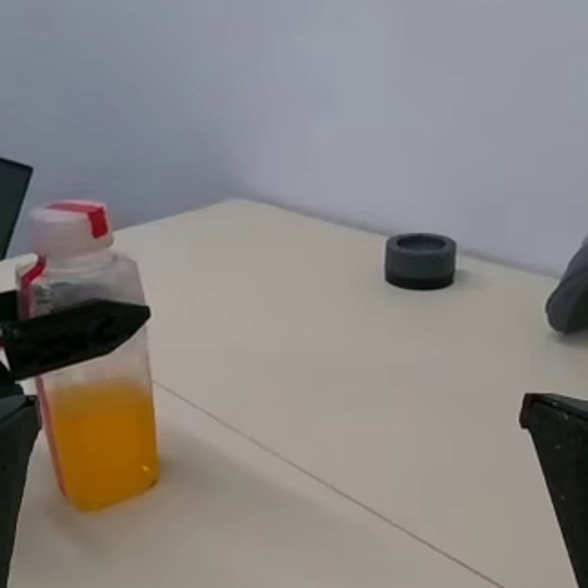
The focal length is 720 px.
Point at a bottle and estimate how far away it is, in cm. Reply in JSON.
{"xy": [95, 403], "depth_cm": 36.3}
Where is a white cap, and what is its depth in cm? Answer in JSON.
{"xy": [62, 226], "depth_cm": 33.1}
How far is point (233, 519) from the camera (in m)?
0.375
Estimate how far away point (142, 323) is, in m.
0.355
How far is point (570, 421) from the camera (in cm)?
9.1
